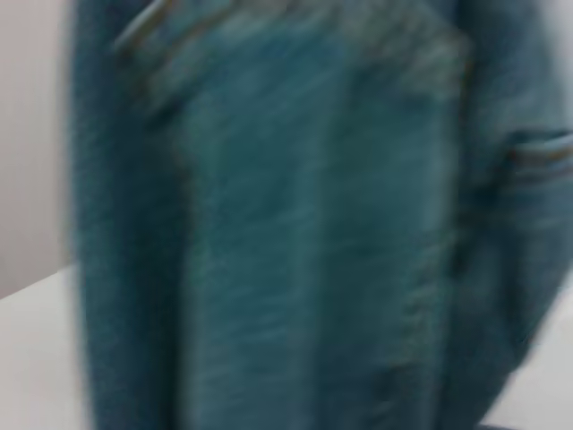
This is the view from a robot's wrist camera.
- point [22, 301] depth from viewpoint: 20.6 inches.
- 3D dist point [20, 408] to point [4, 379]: 2.0 inches.
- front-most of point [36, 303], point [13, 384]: Point [13, 384].
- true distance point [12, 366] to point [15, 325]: 3.1 inches.
